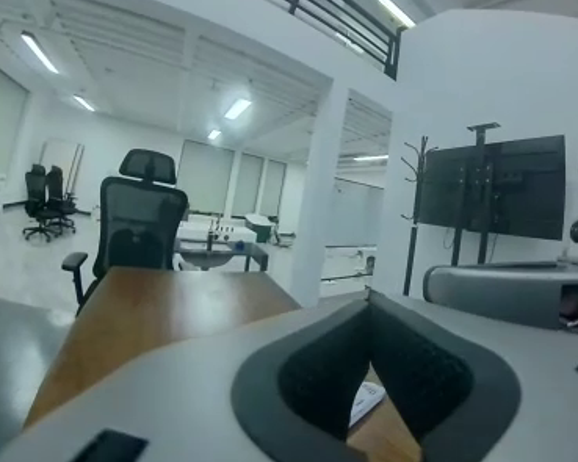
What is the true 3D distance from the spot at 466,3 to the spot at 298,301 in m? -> 6.52
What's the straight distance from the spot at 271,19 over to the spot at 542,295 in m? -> 2.42
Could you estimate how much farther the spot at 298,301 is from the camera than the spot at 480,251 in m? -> 1.13
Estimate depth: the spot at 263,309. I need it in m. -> 0.72
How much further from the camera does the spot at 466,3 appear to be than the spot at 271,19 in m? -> 0.99
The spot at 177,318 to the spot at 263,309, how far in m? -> 0.23
